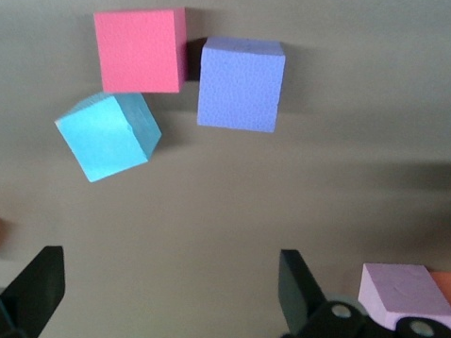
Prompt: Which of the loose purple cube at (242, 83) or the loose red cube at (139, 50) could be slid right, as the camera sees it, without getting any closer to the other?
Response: The loose purple cube.

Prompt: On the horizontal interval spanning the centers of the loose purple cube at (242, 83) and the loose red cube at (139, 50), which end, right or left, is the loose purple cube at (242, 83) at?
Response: Right.

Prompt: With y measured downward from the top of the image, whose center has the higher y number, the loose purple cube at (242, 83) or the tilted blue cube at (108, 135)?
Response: The tilted blue cube.

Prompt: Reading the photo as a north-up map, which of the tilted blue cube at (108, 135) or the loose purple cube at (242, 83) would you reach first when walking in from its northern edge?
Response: The loose purple cube.

